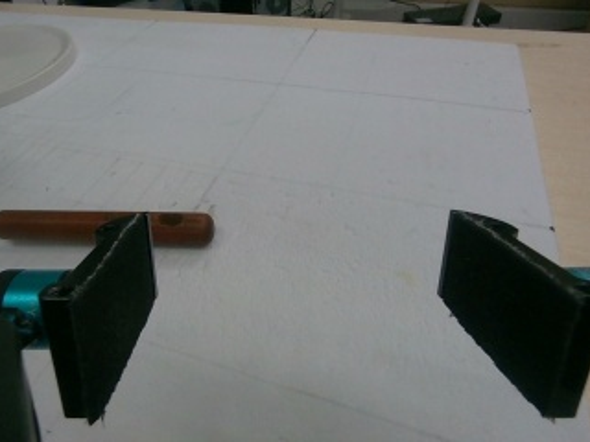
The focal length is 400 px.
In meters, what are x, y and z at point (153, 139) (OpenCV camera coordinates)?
(-0.107, -0.062, 0.295)

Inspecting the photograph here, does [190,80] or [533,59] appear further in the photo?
[533,59]

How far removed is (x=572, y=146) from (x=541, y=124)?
30 millimetres

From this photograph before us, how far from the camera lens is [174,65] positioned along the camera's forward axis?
384mm

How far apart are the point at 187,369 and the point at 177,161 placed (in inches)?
6.05

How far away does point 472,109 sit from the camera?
0.316 meters

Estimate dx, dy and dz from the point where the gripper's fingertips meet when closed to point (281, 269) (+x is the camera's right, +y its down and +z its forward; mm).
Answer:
(-5, 19, 96)

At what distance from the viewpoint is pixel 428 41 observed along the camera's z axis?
1.336ft

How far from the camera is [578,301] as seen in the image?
68 millimetres

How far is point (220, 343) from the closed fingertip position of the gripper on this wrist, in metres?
0.089

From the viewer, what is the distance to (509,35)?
1.457 ft

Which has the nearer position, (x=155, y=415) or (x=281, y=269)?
(x=155, y=415)

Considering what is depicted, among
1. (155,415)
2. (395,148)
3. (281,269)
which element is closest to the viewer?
(155,415)

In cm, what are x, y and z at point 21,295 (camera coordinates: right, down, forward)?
(-5.1, 1.4, 6.9)

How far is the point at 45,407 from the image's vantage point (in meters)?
0.157

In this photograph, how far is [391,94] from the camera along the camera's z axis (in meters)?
0.333

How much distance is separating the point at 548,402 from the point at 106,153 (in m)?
0.289

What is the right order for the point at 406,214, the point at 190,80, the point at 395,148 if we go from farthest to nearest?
the point at 190,80, the point at 395,148, the point at 406,214

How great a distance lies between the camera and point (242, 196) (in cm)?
24.9

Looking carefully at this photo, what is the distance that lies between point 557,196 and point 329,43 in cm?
25.4

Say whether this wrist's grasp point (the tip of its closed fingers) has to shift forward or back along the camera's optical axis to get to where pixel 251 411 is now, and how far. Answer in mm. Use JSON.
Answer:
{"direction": "forward", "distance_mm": 46}

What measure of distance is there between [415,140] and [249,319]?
17.7cm

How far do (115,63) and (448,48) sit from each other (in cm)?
32.9

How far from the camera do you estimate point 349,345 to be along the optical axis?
0.590 ft

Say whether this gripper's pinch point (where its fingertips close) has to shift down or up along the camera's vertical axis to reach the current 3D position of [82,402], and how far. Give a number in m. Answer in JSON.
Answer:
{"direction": "down", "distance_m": 0.024}

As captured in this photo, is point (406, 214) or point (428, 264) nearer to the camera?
point (428, 264)

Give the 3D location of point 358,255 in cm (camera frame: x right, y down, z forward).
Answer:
(3.3, 1.8, 21.6)
